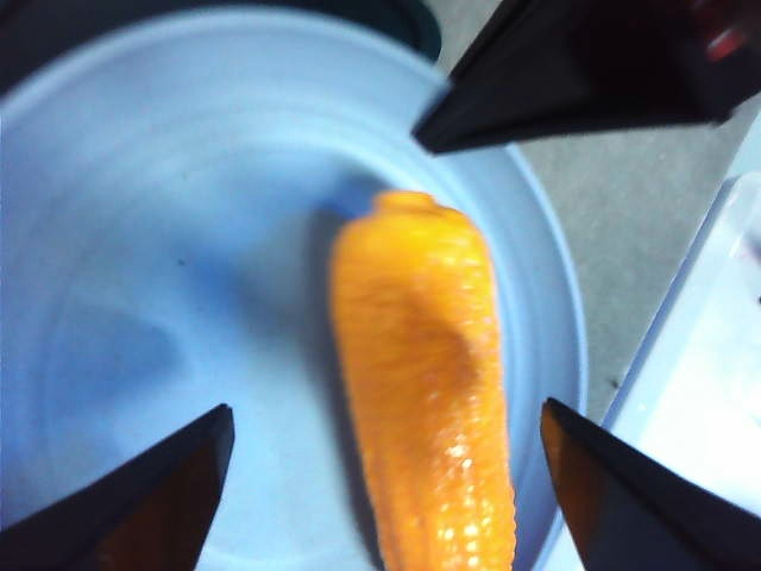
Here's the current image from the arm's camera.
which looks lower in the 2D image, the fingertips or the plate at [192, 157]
The fingertips

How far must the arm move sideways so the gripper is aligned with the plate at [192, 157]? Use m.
0.065 m left

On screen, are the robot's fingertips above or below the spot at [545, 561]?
Above

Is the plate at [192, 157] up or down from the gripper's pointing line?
Up

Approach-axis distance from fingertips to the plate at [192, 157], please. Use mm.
About 73 mm

